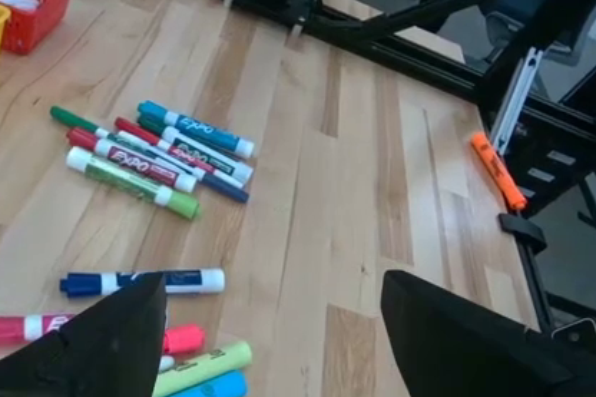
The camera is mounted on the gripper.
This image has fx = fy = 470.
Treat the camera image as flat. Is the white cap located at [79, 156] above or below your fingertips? above
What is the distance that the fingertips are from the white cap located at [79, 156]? 31.9 centimeters
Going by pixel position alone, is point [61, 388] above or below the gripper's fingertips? below
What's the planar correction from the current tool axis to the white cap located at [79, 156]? 14.2 centimeters to the left and 3.2 centimeters down
